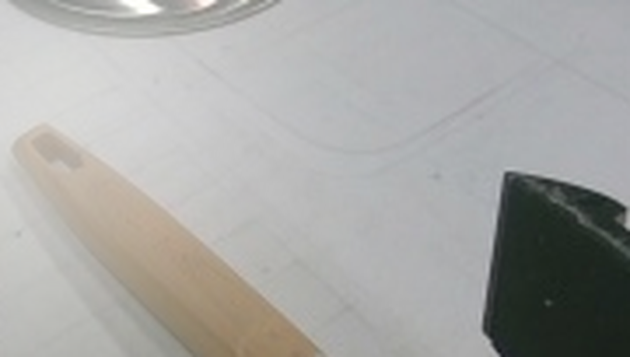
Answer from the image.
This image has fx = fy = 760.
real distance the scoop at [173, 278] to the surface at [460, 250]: 8.4 centimeters
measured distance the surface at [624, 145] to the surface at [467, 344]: 9.6 centimeters
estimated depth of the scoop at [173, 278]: 18.7 centimeters
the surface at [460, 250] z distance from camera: 22.5 centimeters
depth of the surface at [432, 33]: 29.8 centimeters
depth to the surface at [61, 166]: 22.7 centimeters
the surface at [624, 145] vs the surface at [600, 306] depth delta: 17.4 centimeters
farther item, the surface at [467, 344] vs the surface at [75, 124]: The surface at [75, 124]
